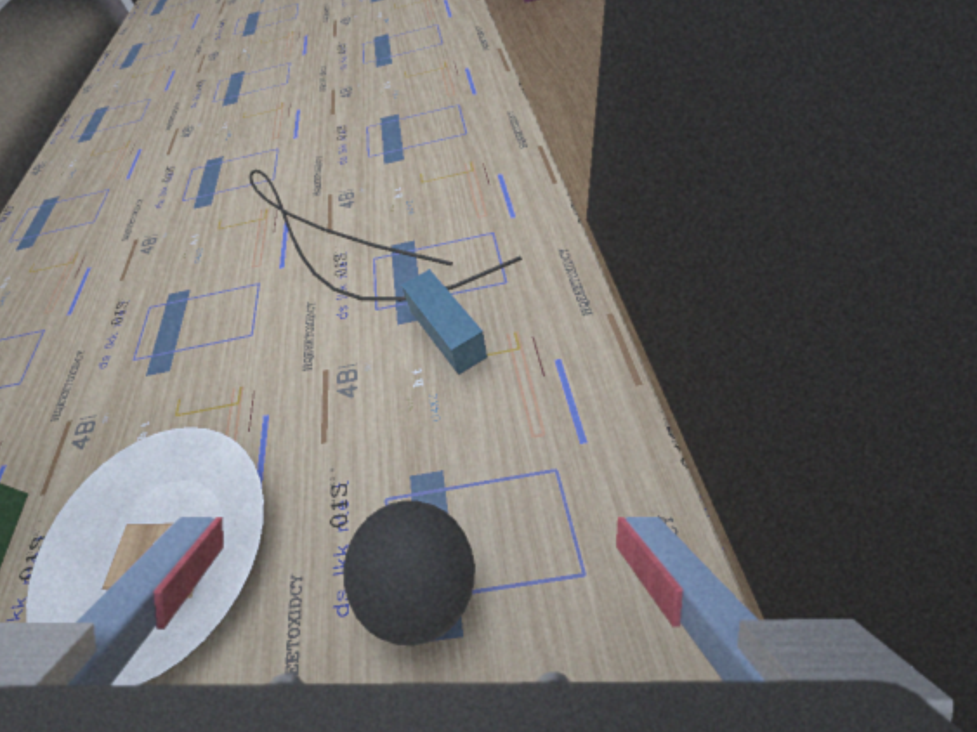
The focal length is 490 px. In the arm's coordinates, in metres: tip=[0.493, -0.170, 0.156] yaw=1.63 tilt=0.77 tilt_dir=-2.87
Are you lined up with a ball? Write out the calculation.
Ball: at (408, 573)
Where the gripper would land if lowered vertically: (482, 606)
Error right in the picture ≈ -0.026 m
Error up in the picture ≈ 0.007 m
Picture right, in the arm's axes = (cos(yaw), sin(yaw)) = (cos(1.63), sin(1.63)) = (-0.059, 0.998)
Picture up, in the arm's axes = (-sin(yaw), cos(yaw)) = (-0.998, -0.059)
Move = error right × picture right + error up × picture up = -0.026 × (-0.059, 0.998) + 0.007 × (-0.998, -0.059) = (-0.005, -0.026) m
Goal = tip + move = (0.493, -0.170) + (-0.005, -0.026) = (0.488, -0.196) m
Distance to move = √((-0.005)² + (-0.026)²) = 0.026 m
Lined up (within 0.02 m)? 0.026 ≥ 0.02, so no
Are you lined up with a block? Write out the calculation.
Block: at (445, 321)
Where the gripper would land if lowered vertically: (482, 606)
Error right in the picture ≈ -0.011 m
Error up in the picture ≈ 0.170 m
Picture right, in the arm's axes = (cos(yaw), sin(yaw)) = (cos(1.63), sin(1.63)) = (-0.059, 0.998)
Picture up, in the arm's axes = (-sin(yaw), cos(yaw)) = (-0.998, -0.059)
Move = error right × picture right + error up × picture up = -0.011 × (-0.059, 0.998) + 0.170 × (-0.998, -0.059) = (-0.169, -0.021) m
Goal = tip + move = (0.493, -0.170) + (-0.169, -0.021) = (0.324, -0.191) m
Distance to move = √((-0.169)² + (-0.021)²) = 0.170 m
Lined up (within 0.02 m)? 0.170 ≥ 0.02, so no
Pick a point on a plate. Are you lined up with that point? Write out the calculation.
Plate: at (153, 495)
Where the gripper would land if lowered vertically: (482, 606)
Error right in the picture ≈ -0.220 m
Error up in the picture ≈ 0.073 m
Picture right, in the arm's axes = (cos(yaw), sin(yaw)) = (cos(1.63), sin(1.63)) = (-0.059, 0.998)
Picture up, in the arm's axes = (-sin(yaw), cos(yaw)) = (-0.998, -0.059)
Move = error right × picture right + error up × picture up = -0.220 × (-0.059, 0.998) + 0.073 × (-0.998, -0.059) = (-0.060, -0.224) m
Goal = tip + move = (0.493, -0.170) + (-0.060, -0.224) = (0.433, -0.394) m
Distance to move = √((-0.060)² + (-0.224)²) = 0.232 m
Lined up (within 0.02 m)? 0.232 ≥ 0.02, so no
